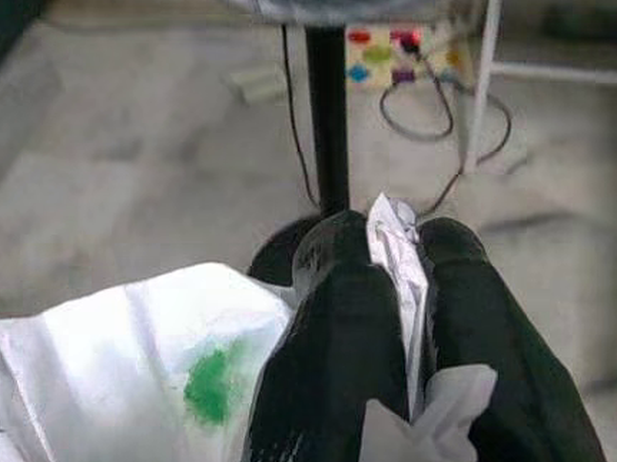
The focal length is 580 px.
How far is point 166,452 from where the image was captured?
0.086m

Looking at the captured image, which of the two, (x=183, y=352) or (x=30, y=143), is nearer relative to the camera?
(x=183, y=352)

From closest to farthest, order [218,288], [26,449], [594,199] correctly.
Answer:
[26,449] → [218,288] → [594,199]

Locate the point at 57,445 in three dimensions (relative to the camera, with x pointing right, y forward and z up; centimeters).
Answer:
(-3.3, 7.9, -2.8)

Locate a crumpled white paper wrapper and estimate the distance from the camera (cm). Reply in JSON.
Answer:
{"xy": [130, 408], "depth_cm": 8.7}

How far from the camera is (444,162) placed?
1000 millimetres

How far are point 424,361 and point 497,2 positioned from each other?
3.116ft

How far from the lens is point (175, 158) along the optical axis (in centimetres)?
104.8

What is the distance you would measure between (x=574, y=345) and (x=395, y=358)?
2.806ft

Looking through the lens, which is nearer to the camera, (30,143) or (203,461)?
(203,461)

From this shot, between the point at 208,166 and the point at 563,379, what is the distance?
996mm

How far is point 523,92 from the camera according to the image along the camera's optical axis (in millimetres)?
1080

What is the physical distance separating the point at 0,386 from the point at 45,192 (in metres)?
1.035

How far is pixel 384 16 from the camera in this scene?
36.7 centimetres

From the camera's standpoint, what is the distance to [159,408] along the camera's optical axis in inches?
3.49

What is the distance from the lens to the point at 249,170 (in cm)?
102.0

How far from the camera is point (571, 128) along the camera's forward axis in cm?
102.1

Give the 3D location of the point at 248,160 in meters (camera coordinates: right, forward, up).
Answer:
(-0.105, 1.033, 0.124)
